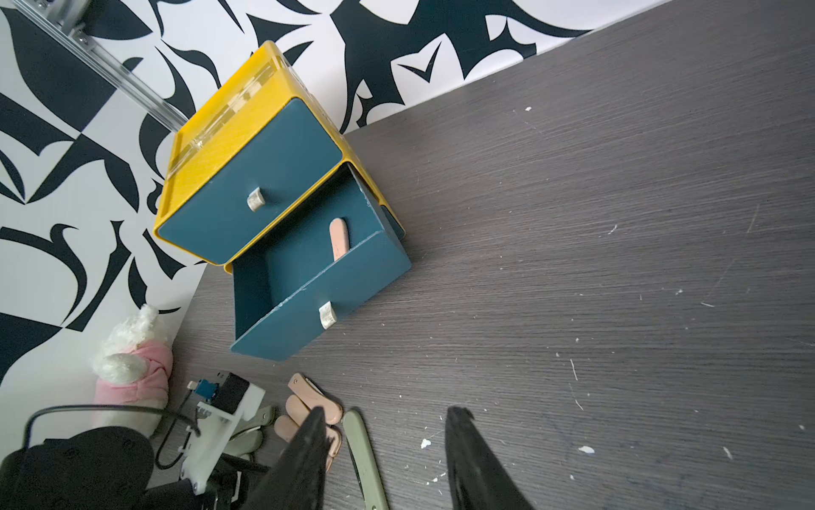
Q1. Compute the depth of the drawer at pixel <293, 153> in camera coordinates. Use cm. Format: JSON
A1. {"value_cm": 26.6}

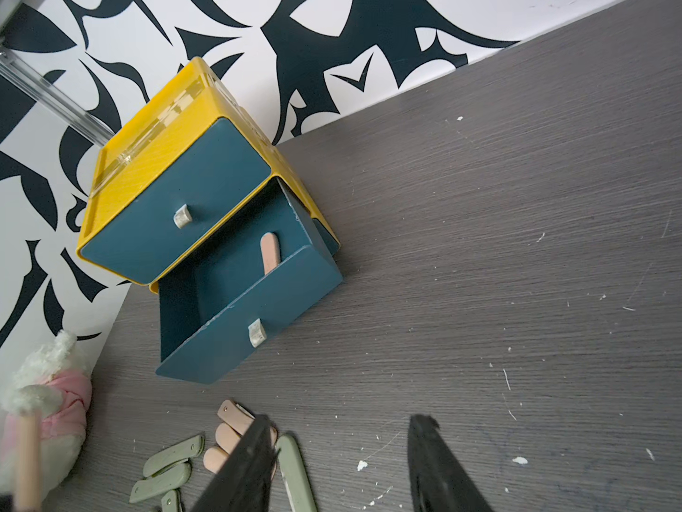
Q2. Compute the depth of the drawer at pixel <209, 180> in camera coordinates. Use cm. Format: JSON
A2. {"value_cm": 29.6}

